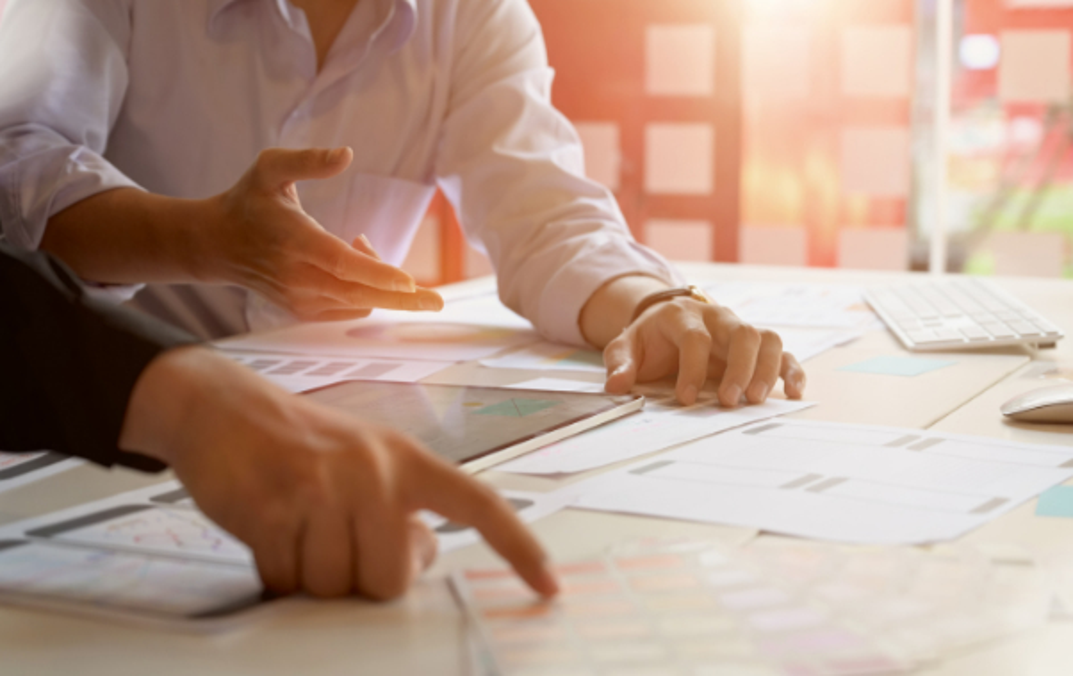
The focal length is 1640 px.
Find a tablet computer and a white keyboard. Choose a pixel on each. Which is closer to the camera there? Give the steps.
Tablet computer: pixel (475, 416), depth ≈ 100.7 cm
White keyboard: pixel (959, 316), depth ≈ 132.4 cm
Comparison: 100.7 < 132.4
Answer: tablet computer
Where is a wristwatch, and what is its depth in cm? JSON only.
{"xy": [669, 296], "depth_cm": 119.3}
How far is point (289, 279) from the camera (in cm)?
113.6
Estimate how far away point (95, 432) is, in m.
0.794
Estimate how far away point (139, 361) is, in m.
0.785
